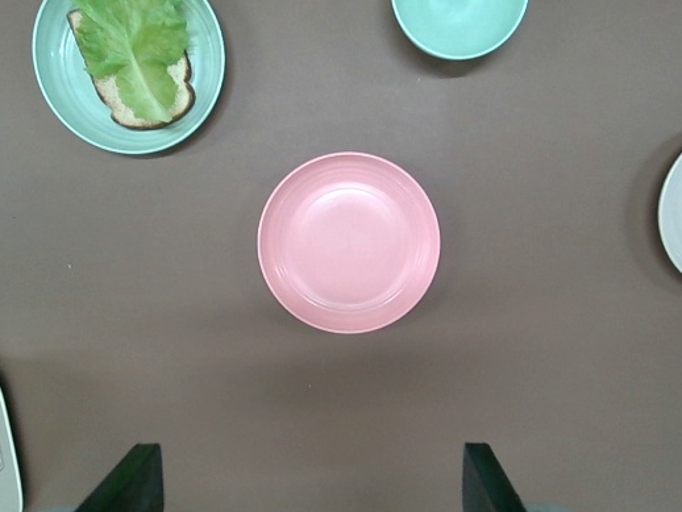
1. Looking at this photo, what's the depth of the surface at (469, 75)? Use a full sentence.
The distance between the lens and the surface at (469, 75) is 54.9 cm.
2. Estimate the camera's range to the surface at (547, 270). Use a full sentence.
Along the camera's viewing axis, the surface at (547, 270) is 57.4 cm out.
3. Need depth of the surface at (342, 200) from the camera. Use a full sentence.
The surface at (342, 200) sits 56.4 cm from the camera.
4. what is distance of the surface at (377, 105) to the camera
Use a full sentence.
From the lens, the surface at (377, 105) is about 55.6 cm away.
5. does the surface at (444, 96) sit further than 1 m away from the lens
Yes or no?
no
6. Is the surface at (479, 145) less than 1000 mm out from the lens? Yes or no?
yes
